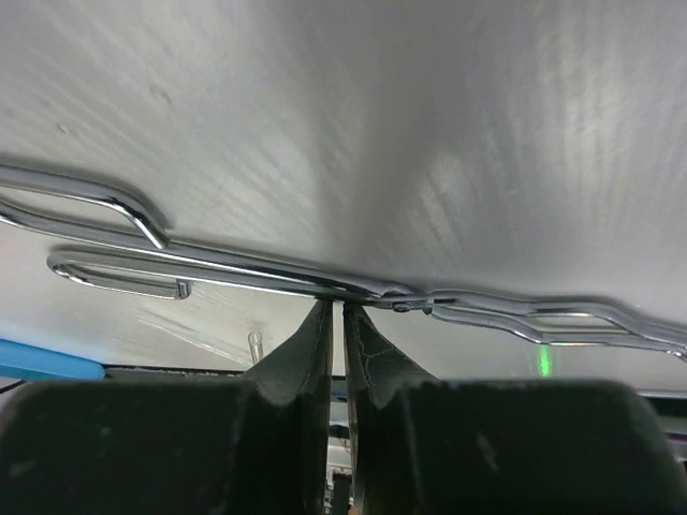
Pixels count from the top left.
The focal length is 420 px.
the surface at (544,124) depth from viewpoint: 0.061 meters.
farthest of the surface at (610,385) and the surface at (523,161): The surface at (523,161).
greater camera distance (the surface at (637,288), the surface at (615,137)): The surface at (637,288).
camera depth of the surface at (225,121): 0.069 meters.
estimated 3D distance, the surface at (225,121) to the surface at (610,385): 0.063 meters.
